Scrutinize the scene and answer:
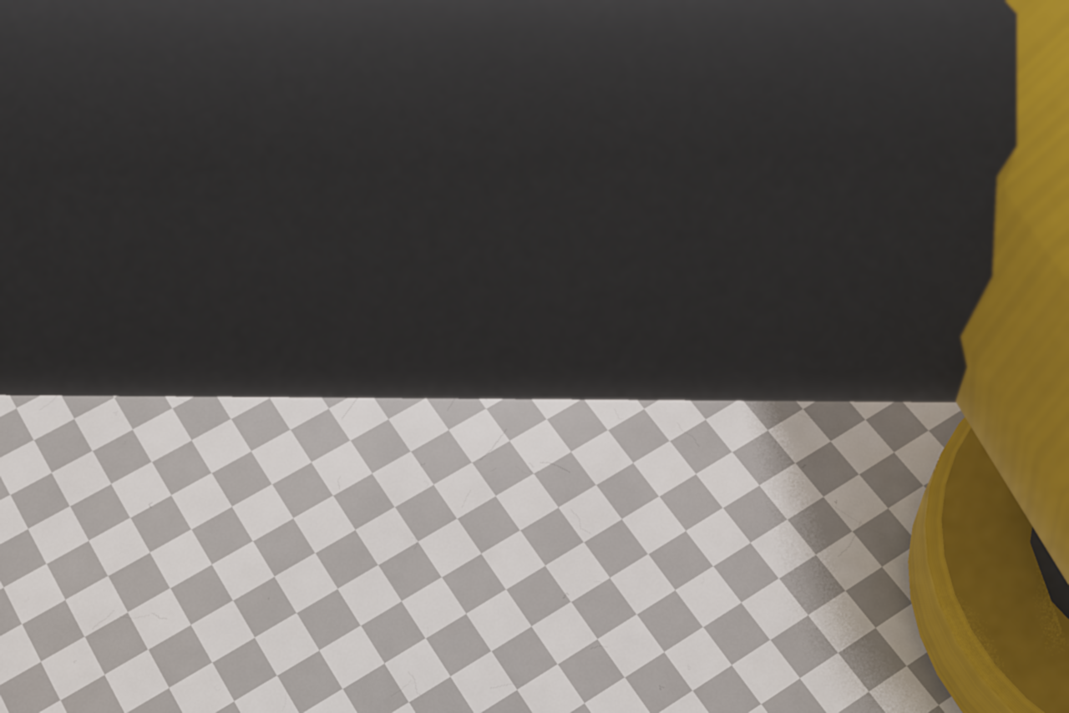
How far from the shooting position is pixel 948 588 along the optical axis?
0.442m

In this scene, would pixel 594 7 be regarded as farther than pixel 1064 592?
No

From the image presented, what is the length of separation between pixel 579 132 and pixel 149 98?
6.6 centimetres

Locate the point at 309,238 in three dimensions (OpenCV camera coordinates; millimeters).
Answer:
(-34, -18, 233)

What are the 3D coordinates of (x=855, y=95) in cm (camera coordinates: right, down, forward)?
(4.5, -3.6, 21.6)

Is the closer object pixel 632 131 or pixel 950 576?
pixel 632 131

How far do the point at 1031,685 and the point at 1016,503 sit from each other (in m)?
0.056

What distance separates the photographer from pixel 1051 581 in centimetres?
43.6

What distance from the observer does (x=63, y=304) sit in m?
0.246

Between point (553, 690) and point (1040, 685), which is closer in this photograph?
point (1040, 685)

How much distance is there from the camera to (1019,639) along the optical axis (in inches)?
17.03

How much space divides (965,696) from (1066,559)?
0.236 meters

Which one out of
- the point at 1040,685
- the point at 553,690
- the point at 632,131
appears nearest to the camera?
the point at 632,131

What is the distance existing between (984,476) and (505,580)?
5.81 inches

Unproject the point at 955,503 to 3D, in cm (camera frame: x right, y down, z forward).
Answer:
(12.3, 4.3, 45.5)

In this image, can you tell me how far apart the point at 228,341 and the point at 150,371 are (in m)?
0.019

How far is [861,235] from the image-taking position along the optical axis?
0.219m

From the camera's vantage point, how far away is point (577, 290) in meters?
0.230

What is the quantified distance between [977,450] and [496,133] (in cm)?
28.3

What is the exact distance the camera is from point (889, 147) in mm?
214

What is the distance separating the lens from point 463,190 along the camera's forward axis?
227 mm

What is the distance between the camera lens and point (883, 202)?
217 mm

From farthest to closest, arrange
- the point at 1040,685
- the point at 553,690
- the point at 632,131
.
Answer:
the point at 553,690, the point at 1040,685, the point at 632,131
